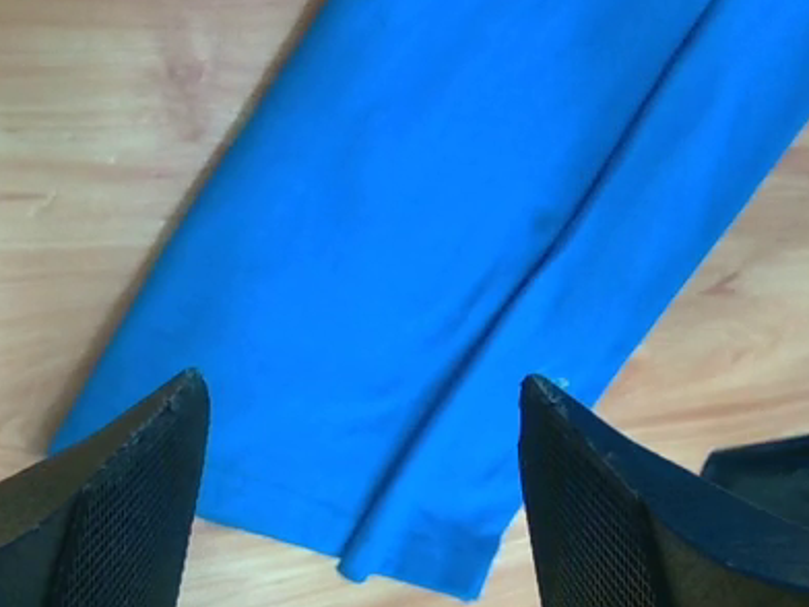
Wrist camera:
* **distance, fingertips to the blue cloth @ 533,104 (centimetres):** 18
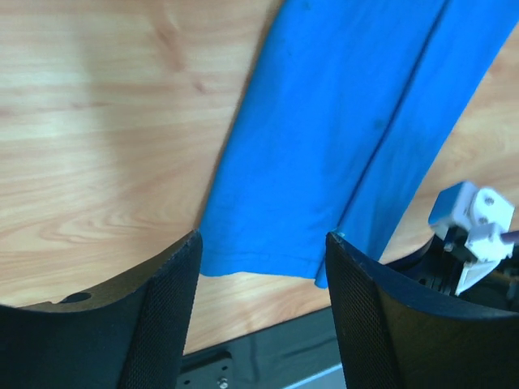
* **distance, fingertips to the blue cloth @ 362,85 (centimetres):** 17
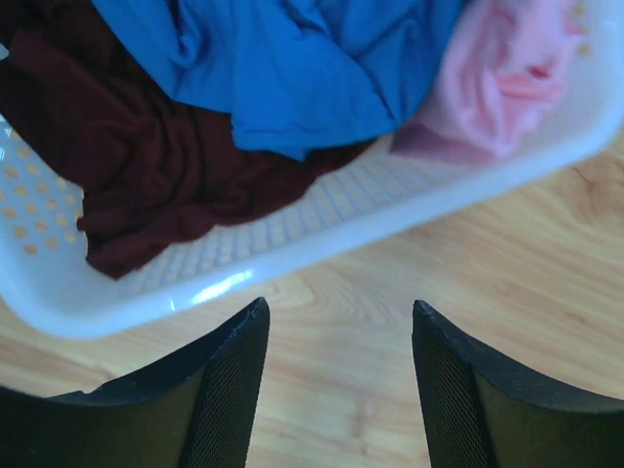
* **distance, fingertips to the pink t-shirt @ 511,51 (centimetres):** 16
